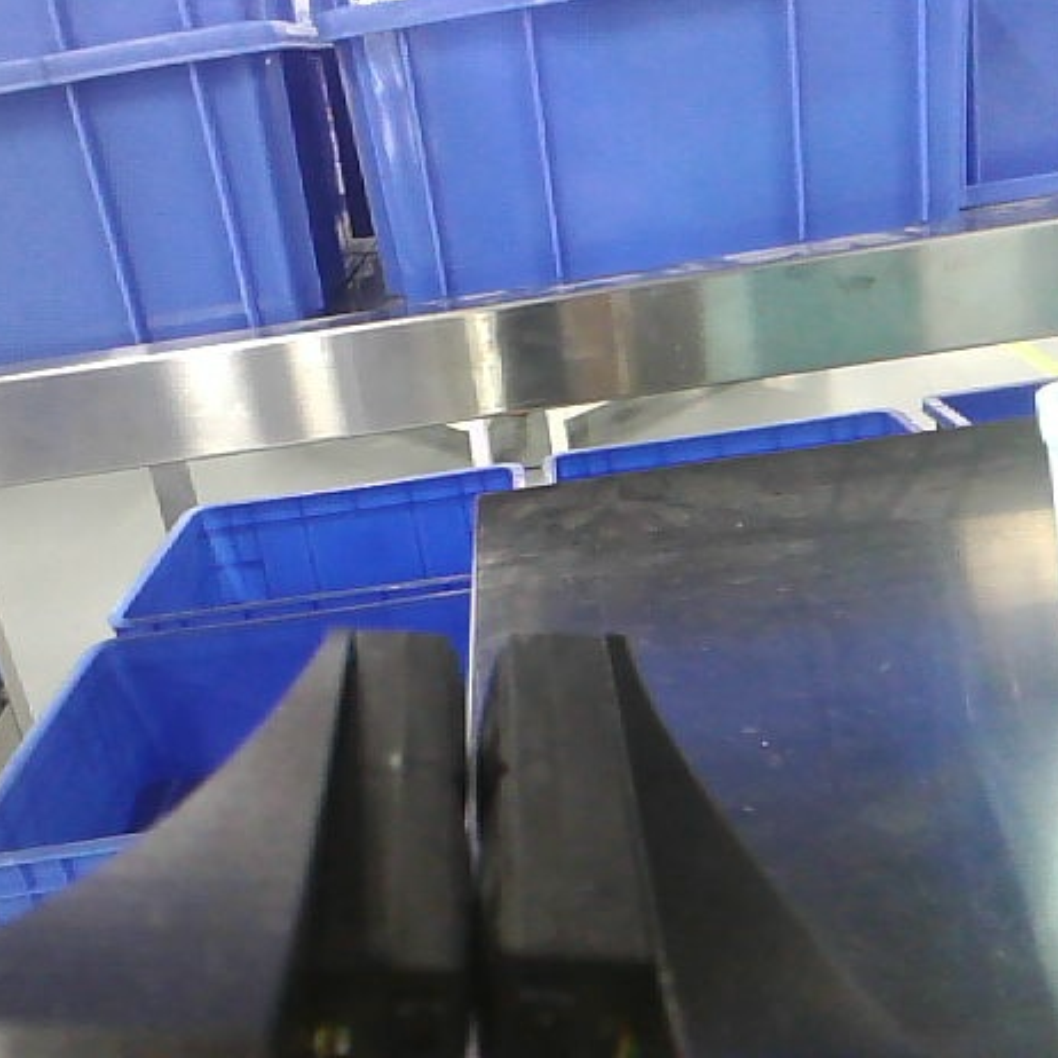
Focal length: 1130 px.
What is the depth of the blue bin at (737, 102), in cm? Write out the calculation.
Actual span ≈ 32.5 cm
Edges: (361, 155), (962, 71)
Apparent span = √((962 - 361)² + (155 - 71)²) = 607 px
Distance from the camera = focal length × actual span / apparent span = 1130 × 32.5 / 607 = 60.5 cm
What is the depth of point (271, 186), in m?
0.62
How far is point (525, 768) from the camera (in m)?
0.09
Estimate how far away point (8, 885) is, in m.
0.81
